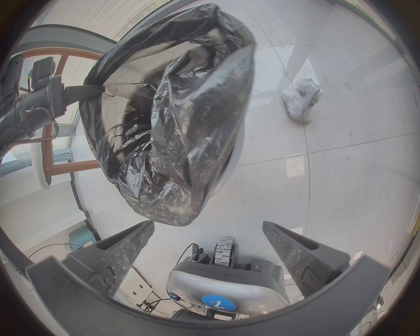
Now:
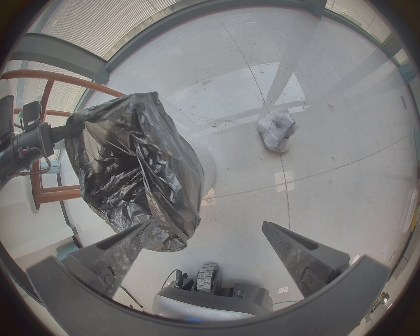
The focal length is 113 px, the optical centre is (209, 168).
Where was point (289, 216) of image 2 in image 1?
[310, 189]
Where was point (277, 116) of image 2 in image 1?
[302, 85]
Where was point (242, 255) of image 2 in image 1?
[260, 229]
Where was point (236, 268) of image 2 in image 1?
[253, 243]
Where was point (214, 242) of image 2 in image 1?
[234, 214]
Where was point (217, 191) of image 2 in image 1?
[240, 159]
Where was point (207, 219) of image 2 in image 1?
[228, 189]
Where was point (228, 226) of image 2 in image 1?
[249, 196]
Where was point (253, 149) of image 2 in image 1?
[276, 118]
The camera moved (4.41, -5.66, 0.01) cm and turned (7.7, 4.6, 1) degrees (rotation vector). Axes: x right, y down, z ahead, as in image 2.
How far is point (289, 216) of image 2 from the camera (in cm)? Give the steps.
Same point in image 1: (310, 189)
Lens distortion: too large to triangulate
Depth by eye: about 30.9 cm
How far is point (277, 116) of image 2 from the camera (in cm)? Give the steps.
Same point in image 1: (302, 85)
Lens distortion: too large to triangulate
Depth by eye: about 24.0 cm
